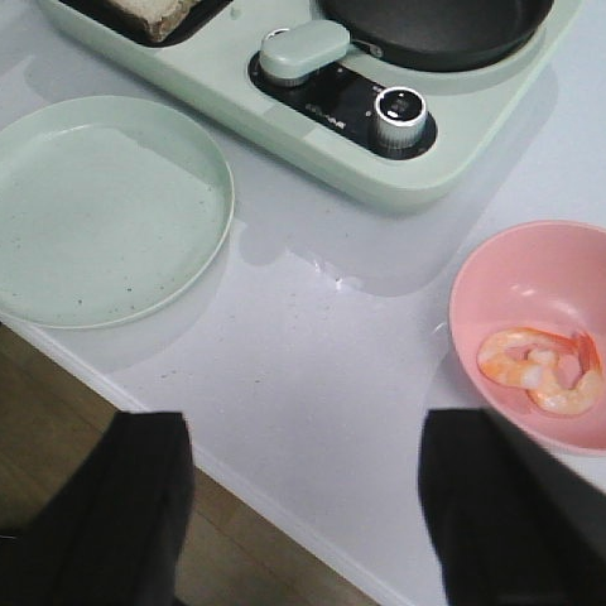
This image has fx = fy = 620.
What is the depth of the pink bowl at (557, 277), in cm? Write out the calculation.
Actual size ≈ 12.8 cm
Opposite edges: (574, 222), (574, 450)
Size in the image = 450 − 222 = 228 px
Distance = focal length × actual size / size in the image = 620 × 12.8 / 228 = 34.8 cm
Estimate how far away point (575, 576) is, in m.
0.075
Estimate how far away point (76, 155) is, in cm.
44.8
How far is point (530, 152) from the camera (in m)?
0.462
